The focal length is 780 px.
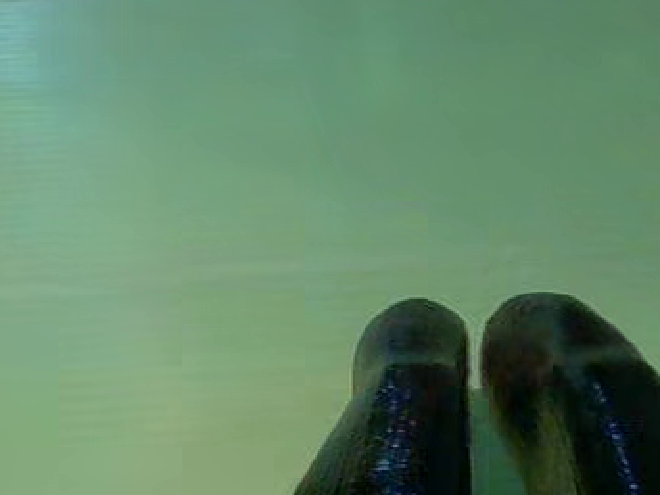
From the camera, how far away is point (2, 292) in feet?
0.482

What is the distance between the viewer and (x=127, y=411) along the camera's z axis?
0.417ft

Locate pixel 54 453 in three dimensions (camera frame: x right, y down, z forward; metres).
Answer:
(-0.043, 0.033, 0.124)

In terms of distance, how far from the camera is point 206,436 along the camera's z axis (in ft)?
0.401

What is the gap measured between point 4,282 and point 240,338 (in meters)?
0.047

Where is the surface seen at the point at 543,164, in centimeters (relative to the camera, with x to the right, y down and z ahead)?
(4.4, -1.7, 15.3)

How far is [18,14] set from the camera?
0.205 metres

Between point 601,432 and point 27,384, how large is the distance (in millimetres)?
100

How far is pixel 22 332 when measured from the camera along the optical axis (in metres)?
0.141

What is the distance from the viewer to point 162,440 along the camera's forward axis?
0.404 feet

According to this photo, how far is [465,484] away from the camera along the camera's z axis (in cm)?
6.7

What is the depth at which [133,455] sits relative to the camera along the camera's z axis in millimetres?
122

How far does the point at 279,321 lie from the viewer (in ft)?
0.441

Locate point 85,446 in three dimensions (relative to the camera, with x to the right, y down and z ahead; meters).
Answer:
(-0.038, 0.031, 0.124)
